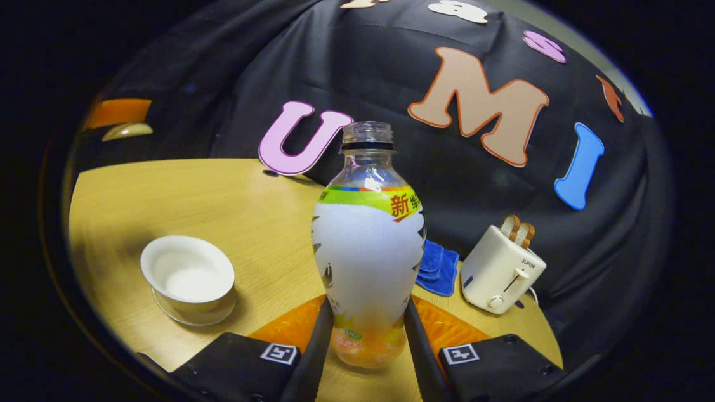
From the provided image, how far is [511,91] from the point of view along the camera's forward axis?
36.6 cm

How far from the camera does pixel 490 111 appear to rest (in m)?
0.411

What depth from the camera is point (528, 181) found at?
1.326ft

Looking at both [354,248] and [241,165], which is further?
[241,165]

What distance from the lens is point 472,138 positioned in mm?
453

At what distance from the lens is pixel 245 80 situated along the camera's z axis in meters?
0.583

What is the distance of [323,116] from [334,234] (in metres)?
0.620

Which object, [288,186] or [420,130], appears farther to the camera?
[288,186]

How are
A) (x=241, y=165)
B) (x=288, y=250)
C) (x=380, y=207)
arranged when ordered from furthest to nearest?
(x=241, y=165) > (x=288, y=250) > (x=380, y=207)

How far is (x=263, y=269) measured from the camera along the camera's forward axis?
0.805 feet

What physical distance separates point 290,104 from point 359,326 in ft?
2.373

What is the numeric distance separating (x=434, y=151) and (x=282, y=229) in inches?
17.16

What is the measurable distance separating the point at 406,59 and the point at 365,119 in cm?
27.2

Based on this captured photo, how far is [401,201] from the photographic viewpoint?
0.268 feet

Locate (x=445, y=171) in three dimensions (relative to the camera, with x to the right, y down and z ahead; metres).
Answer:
(0.236, -0.092, 0.507)

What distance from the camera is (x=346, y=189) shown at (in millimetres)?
85

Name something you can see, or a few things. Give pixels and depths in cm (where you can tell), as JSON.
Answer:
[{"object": "uncapped water bottle", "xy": [368, 243]}, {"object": "white toaster", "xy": [501, 268], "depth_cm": 27.9}, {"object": "white teacup", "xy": [186, 273]}]

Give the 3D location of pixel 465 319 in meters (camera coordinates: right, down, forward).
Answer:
(0.185, 0.235, 0.261)
